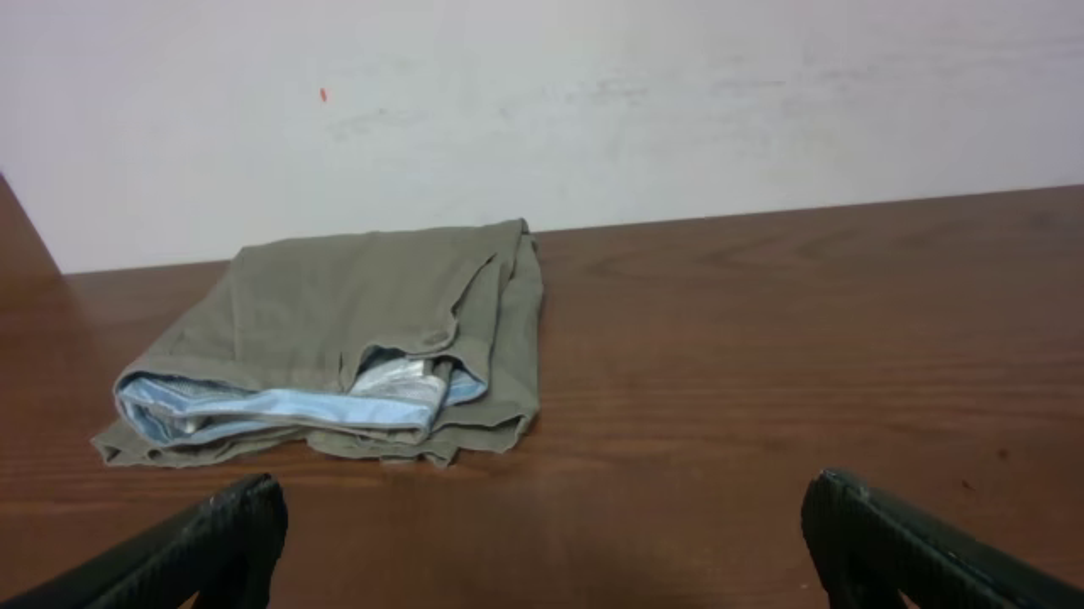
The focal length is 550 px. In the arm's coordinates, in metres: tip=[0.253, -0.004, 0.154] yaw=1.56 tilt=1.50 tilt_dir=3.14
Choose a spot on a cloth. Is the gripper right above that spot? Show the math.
Cloth: pixel (322, 345)
Where the gripper would land: below the picture
Error right in the picture ≈ -0.172 m
Error up in the picture ≈ 0.262 m
Picture right, in the arm's axes = (cos(yaw), sin(yaw)) = (cos(1.56), sin(1.56)) = (0.011, 1.000)
Picture up, in the arm's axes = (-sin(yaw), cos(yaw)) = (-1.000, 0.011)
Move = error right × picture right + error up × picture up = -0.172 × (0.011, 1.000) + 0.262 × (-1.000, 0.011) = (-0.264, -0.169) m
Goal = tip + move = (0.253, -0.004) + (-0.264, -0.169) = (-0.011, -0.173) m
Distance to move = √((-0.264)² + (-0.169)²) = 0.313 m
Lined up (within 0.02 m)? 0.313 ≥ 0.02, so no
